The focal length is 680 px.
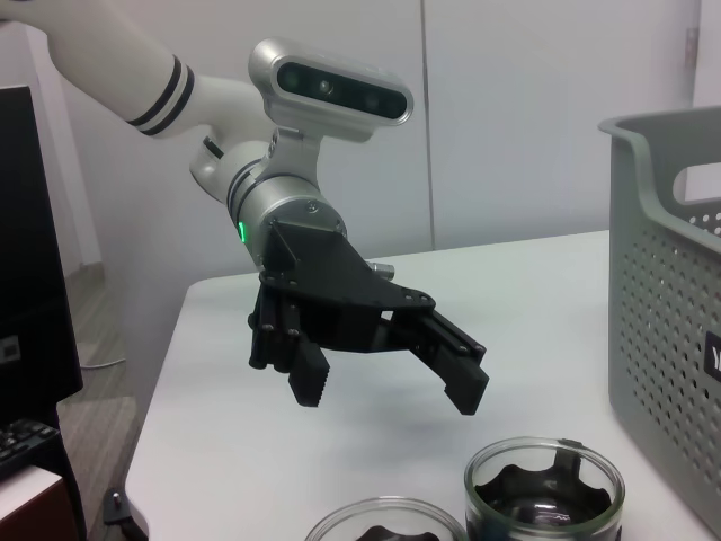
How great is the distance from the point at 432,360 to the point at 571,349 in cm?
22.8

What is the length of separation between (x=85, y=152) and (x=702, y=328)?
664mm

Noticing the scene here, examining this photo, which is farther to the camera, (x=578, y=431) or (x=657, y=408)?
(x=578, y=431)

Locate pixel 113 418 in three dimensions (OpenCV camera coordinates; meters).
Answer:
(-0.711, 0.407, 1.929)

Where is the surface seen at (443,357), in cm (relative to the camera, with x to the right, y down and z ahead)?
(4.0, 4.4, 35.9)

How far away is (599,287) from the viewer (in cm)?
67.0

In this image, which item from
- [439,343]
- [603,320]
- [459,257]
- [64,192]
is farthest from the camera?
[64,192]

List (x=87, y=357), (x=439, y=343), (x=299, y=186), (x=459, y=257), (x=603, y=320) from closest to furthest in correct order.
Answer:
1. (x=439, y=343)
2. (x=299, y=186)
3. (x=603, y=320)
4. (x=459, y=257)
5. (x=87, y=357)

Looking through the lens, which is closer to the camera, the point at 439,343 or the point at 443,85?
the point at 439,343

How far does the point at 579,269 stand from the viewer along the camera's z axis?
28.29 inches

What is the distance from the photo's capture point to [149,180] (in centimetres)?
77.8

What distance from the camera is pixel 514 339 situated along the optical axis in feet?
1.90

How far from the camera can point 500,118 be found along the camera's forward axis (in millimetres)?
822

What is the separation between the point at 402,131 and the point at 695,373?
541 millimetres

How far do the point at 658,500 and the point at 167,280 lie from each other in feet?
1.98

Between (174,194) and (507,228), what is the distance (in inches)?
16.20

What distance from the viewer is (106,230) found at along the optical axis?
793 mm

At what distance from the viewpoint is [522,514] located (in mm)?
364

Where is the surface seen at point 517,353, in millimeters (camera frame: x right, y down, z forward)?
(123, 65, 558)

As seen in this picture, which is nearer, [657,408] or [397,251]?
[657,408]

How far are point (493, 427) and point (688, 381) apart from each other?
154mm

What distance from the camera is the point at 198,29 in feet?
2.42

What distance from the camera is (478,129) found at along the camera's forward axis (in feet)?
2.70
